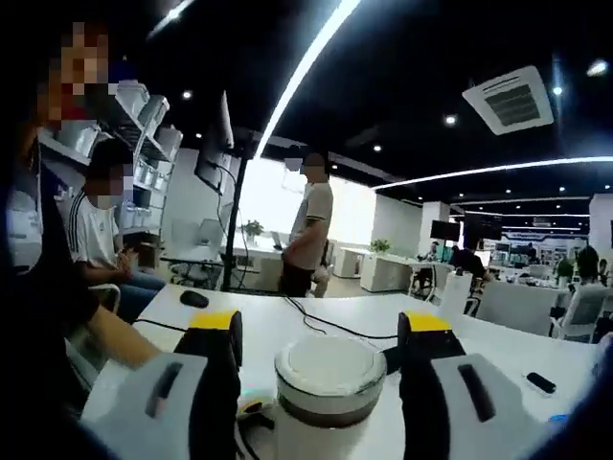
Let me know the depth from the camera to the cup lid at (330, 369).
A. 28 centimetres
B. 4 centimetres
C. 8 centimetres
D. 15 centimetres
C
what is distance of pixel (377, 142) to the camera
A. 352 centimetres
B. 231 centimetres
A
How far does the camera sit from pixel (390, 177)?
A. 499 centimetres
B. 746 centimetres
A
